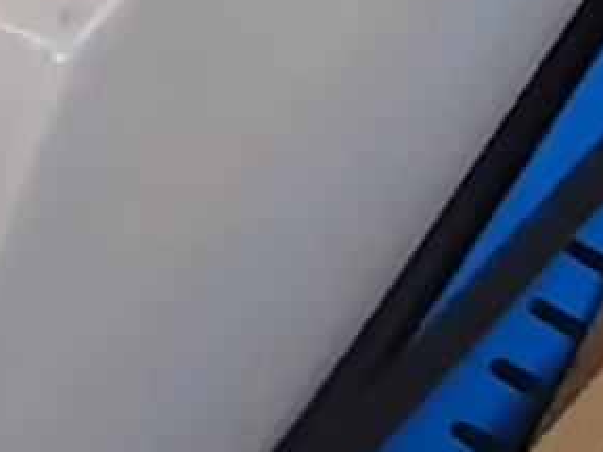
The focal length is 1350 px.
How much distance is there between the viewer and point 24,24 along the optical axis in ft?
0.674

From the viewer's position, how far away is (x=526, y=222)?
1.505 feet

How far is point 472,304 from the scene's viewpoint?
44.8 centimetres

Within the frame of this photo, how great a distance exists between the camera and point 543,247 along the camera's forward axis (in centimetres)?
45.5

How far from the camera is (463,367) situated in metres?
0.440

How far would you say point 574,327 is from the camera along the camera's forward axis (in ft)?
1.447

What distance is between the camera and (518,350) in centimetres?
43.9

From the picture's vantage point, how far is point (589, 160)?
1.529ft

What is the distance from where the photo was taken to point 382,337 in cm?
45.2
